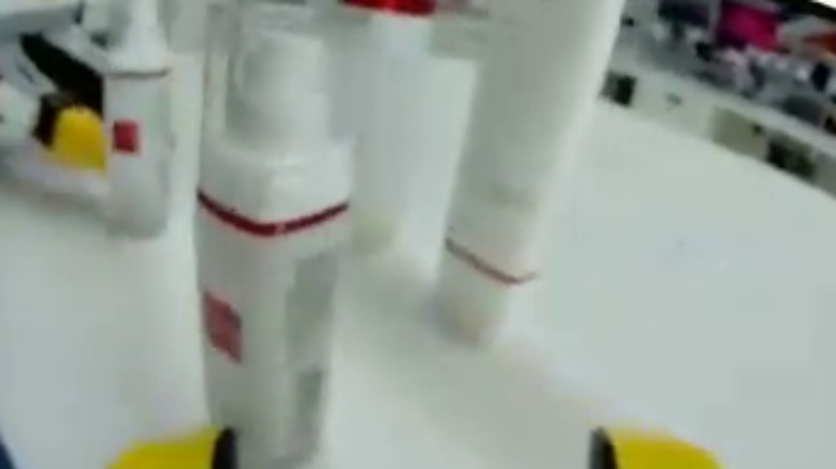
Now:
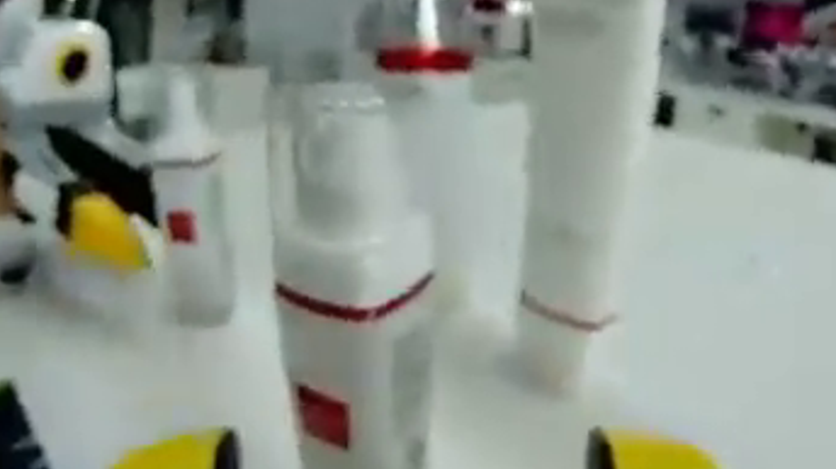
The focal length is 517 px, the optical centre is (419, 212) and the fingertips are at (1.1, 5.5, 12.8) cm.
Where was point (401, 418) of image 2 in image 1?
[297, 339]
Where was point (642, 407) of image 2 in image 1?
[563, 368]
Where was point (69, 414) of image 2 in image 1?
out of view
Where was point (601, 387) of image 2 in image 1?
[518, 342]
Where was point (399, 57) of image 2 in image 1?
out of view
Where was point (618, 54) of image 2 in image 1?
[575, 23]
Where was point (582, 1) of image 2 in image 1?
out of view
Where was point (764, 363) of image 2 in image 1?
[684, 346]
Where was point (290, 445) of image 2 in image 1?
[198, 361]
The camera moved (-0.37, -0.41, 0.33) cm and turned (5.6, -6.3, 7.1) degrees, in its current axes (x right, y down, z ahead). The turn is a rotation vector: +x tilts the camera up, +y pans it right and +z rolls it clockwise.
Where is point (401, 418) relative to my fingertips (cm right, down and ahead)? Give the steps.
Match in image 1: (297, 339)
Lens distortion: too large to triangulate
Depth by eye ≈ 11.0 cm
Right of the camera ≈ -0.4 cm
Down from the camera ≈ 4.6 cm
Offset = (right, down, depth) - fingertips = (-0.4, 4.6, 11.0) - (1.1, 5.5, 12.8) = (-1.5, -0.9, -1.8) cm
Would the fingertips close on that exact spot? yes
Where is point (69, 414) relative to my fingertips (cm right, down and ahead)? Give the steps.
Match in image 1: out of view, so can't triangulate
Depth by eye ≈ 16.1 cm
Right of the camera ≈ -14.0 cm
Down from the camera ≈ 8.1 cm
Offset = (right, down, depth) - fingertips = (-14.0, 8.1, 16.1) - (1.1, 5.5, 12.8) = (-15.1, 2.6, 3.3) cm
Would the fingertips close on that exact spot? no
